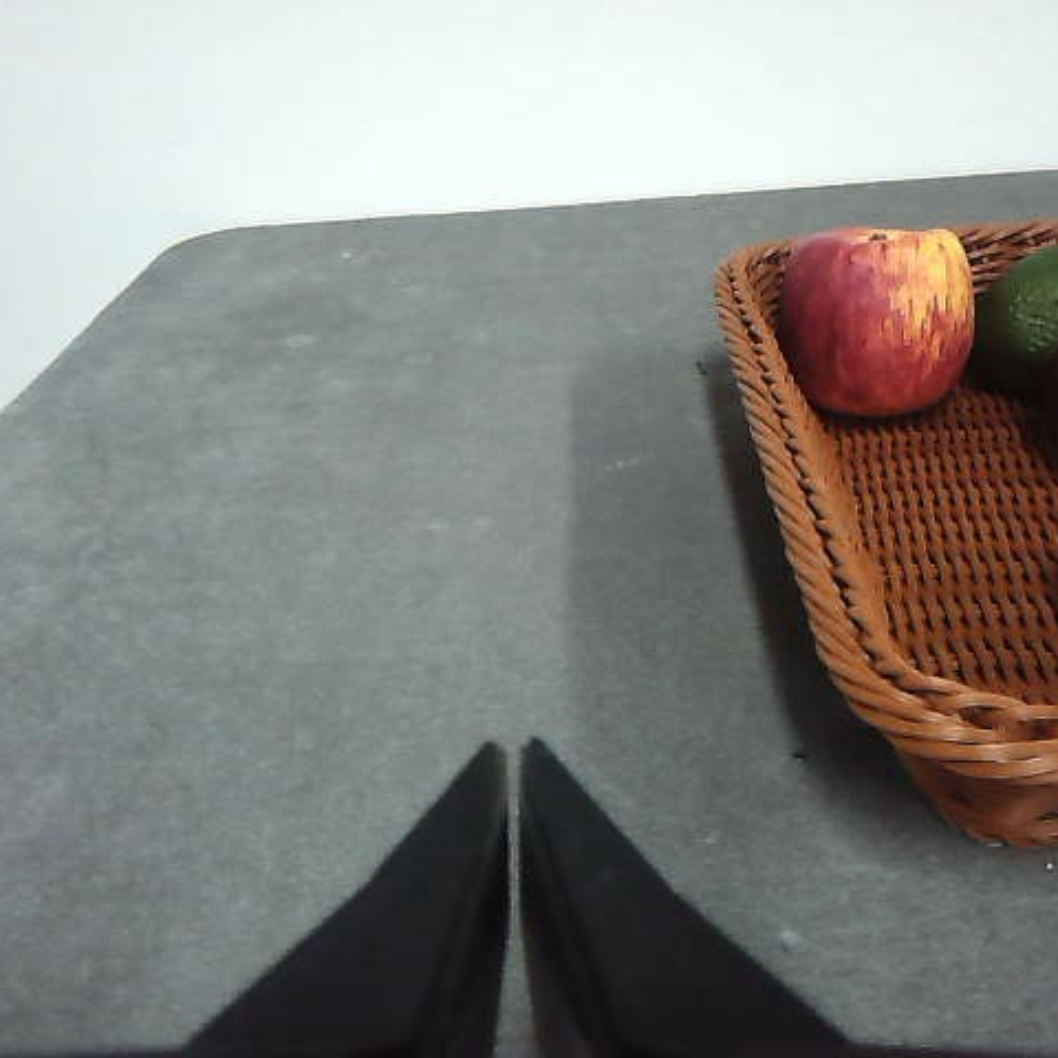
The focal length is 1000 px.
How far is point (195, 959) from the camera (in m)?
0.234
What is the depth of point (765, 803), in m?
0.258
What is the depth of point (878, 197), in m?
0.663
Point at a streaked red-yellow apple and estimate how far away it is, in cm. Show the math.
Location: (878, 298)
Opposite edges: (876, 228), (876, 415)
Size in the image = 415 − 228 = 187 px
Actual size ≈ 6.8 cm
Depth = focal length × actual size ÷ size in the image = 1000 × 6.8 ÷ 187 = 36.4 cm
